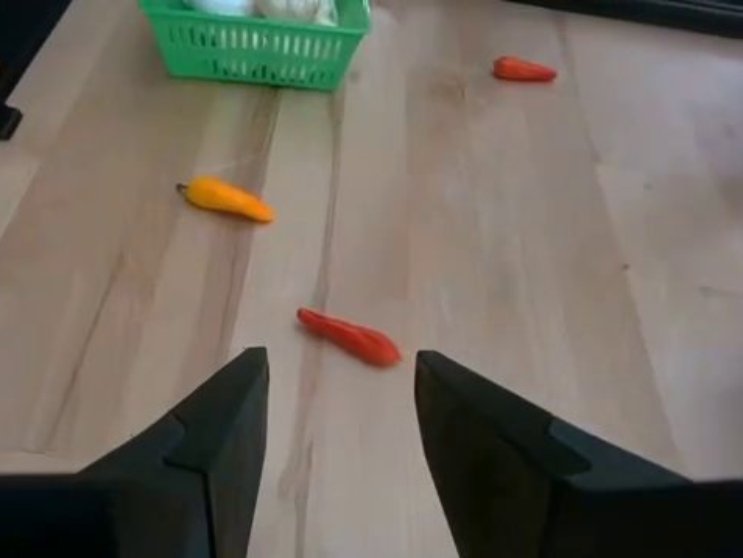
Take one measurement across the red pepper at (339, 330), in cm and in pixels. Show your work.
Actual span ≈ 6.0 cm
Opposite edges: (297, 310), (399, 360)
Span in pixels = √((399 - 297)² + (360 - 310)²) = 114 px
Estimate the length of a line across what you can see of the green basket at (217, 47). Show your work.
Actual span ≈ 13.5 cm
Opposite edges: (159, 45), (357, 45)
Span in pixels = 357 - 159 = 198 px
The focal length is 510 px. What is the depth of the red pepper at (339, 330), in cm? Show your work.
Distance = focal length × actual span / span in pixels = 510 × 6.0 / 114 = 26.8 cm
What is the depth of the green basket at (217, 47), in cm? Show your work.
Distance = focal length × actual span / span in pixels = 510 × 13.5 / 198 = 34.8 cm
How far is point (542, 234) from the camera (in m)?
0.33
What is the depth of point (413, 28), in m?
0.44
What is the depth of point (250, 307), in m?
0.28
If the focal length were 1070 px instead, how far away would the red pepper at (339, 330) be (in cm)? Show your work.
Distance = focal length × actual span / span in pixels = 1070 × 6.0 / 114 = 56.3 cm
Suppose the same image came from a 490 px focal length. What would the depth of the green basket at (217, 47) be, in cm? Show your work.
Distance = focal length × actual span / span in pixels = 490 × 13.5 / 198 = 33.4 cm
